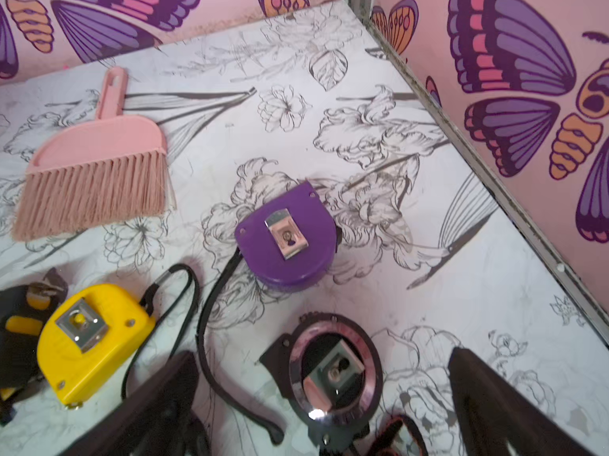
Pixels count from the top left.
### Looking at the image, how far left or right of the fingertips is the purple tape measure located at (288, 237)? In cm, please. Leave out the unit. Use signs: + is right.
-2.5

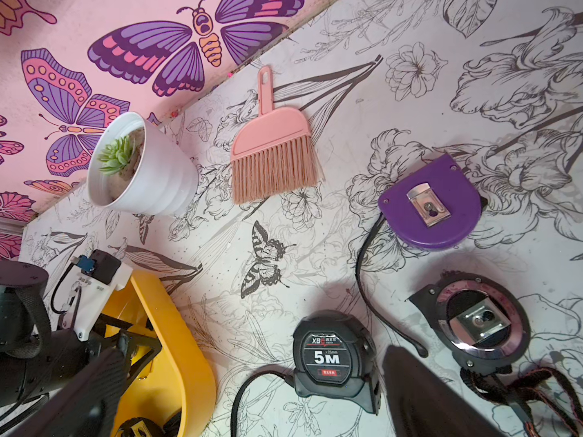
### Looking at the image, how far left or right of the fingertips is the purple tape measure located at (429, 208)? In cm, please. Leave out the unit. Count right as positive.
14.5

